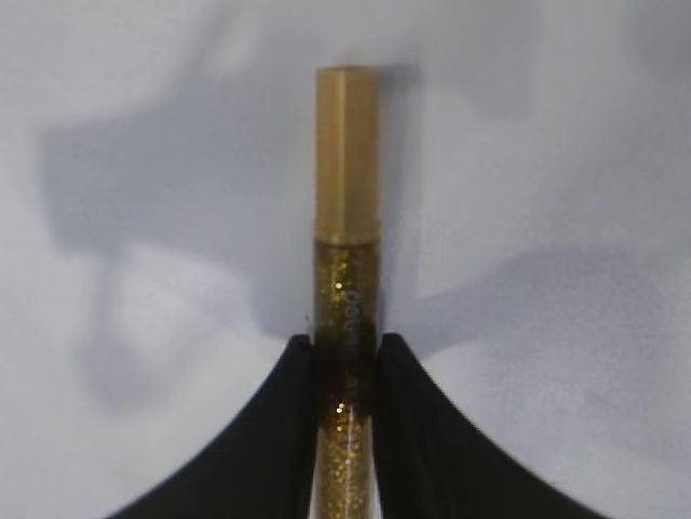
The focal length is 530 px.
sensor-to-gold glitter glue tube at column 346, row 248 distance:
10.4 cm
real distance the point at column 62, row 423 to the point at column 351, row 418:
7.6 cm
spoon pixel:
no spoon visible
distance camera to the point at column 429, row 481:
6.6 cm
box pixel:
not in this picture
